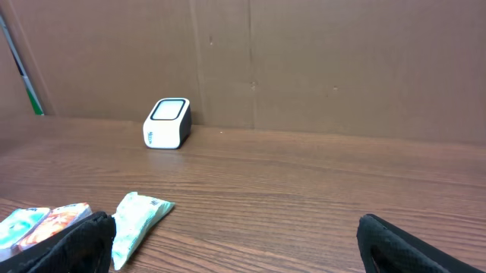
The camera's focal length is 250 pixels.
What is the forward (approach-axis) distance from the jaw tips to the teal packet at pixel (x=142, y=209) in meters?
0.199 meters
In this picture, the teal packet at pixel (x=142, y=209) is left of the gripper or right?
left
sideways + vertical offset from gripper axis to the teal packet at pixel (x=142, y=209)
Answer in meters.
left: 0.140 meters, then down: 0.169 meters
